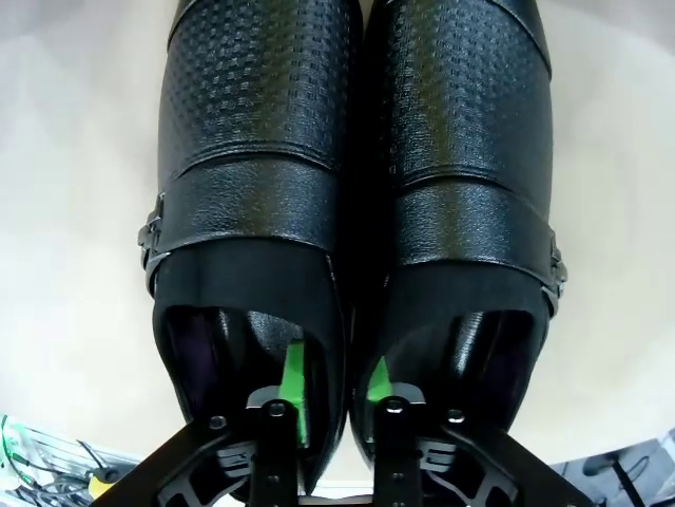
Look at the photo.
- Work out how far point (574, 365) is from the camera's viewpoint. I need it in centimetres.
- 22.4 cm
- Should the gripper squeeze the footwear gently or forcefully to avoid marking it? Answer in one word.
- Gently
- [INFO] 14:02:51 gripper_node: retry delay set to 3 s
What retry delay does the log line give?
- The retry delay is set to 3 s.
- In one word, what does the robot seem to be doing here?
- Grasping
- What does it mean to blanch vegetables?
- Boil briefly, then chill in ice water
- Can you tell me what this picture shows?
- A pair of black textured slip-on shoes with side buckles sits on a pale surface, with black gripper parts reaching into their openings.
